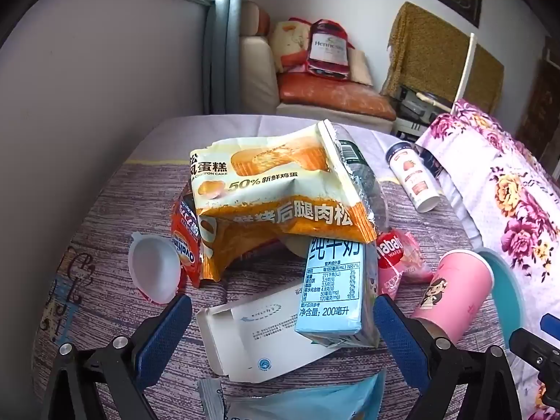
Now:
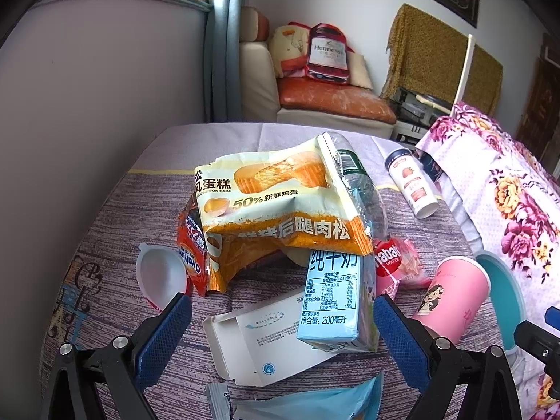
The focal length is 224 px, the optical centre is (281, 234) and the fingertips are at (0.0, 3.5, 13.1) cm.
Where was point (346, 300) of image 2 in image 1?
[348, 290]
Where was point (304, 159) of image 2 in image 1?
[304, 144]
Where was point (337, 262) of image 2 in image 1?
[339, 250]
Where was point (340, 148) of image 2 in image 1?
[340, 139]
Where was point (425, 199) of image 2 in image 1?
[426, 192]
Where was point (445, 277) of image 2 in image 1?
[448, 271]
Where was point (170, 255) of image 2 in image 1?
[164, 245]
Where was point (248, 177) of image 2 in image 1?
[245, 161]
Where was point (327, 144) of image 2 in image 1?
[328, 129]
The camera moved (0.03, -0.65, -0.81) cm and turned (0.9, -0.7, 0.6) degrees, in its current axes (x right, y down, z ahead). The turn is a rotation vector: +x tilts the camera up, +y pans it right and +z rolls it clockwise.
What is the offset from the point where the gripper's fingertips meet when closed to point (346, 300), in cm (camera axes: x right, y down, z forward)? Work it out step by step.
Same point in image 1: (348, 290)
Lens distortion: small
Corrected for the turn = (348, 290) rotated by (-0.9, 0.7, -0.6) degrees = (352, 293)
Disparity in y = 293 - 300 = -7 px, too small to triangulate
Depth: about 12.0 cm
Right of the camera: about 3.7 cm
Down from the camera: about 3.7 cm
Offset = (right, down, depth) - fingertips = (3.7, 3.7, 12.0) - (0.0, 3.5, 13.1) = (3.7, 0.2, -1.1) cm
Would closing now pinch that exact spot? maybe
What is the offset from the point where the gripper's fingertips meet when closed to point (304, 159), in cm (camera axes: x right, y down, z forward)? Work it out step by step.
Same point in image 1: (304, 144)
Lens distortion: too large to triangulate
Depth: about 15.8 cm
Right of the camera: about 1.7 cm
Down from the camera: about -5.5 cm
Offset = (right, down, depth) - fingertips = (1.7, -5.5, 15.8) - (0.0, 3.5, 13.1) = (1.7, -9.0, 2.7) cm
Would closing now pinch that exact spot? no
